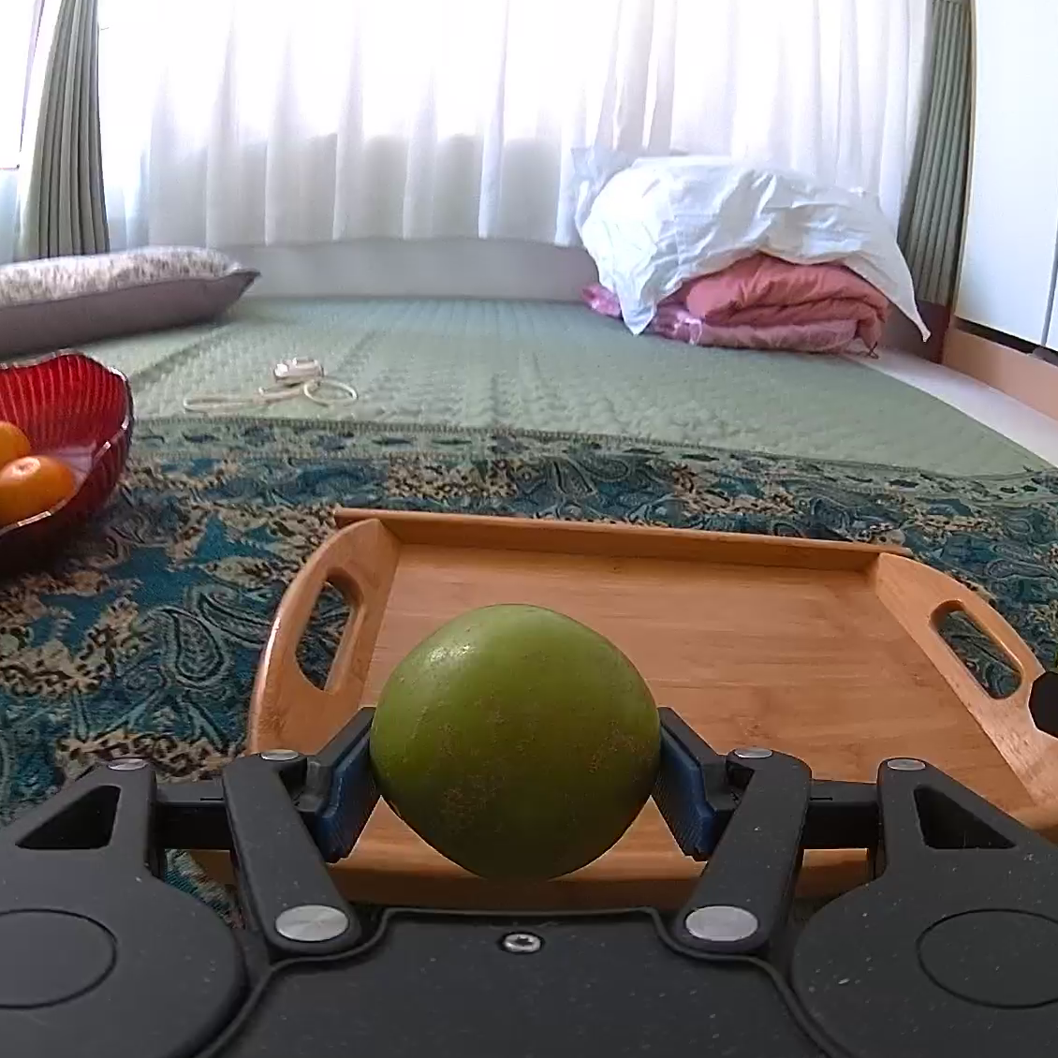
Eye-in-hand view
If the wooden tray at x=807, y=648 were pushed sideways toward the image's middle, would it go right or left?
=> left
If the hand sits mid-frame, which side of it, left or right, has less room to spare because of the red bowl at x=74, y=407?
=> left
Which side of the red bowl at x=74, y=407 would you tap to send it away from the middle of the picture, right or left?
=> right
